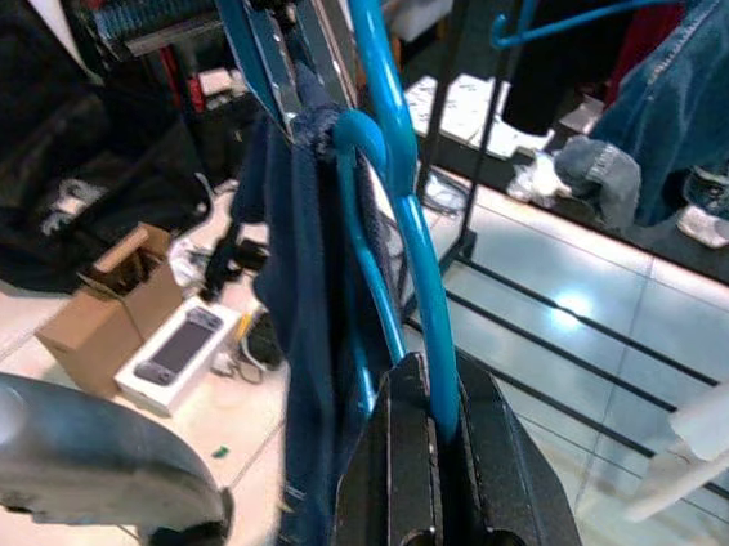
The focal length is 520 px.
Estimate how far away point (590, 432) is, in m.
0.922
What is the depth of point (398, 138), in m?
0.069
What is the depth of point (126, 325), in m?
0.904
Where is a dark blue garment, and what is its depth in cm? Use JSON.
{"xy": [688, 110], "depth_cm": 44.8}
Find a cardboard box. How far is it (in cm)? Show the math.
Position in the image: (129, 295)
Edges: (67, 372), (166, 250)
Apparent span = sqrt((166 - 67)^2 + (372 - 250)^2) = 157 px
Physical span ≈ 26.3 cm
Depth = focal length * physical span / apparent span = 520 * 26.3 / 157 = 87.1 cm
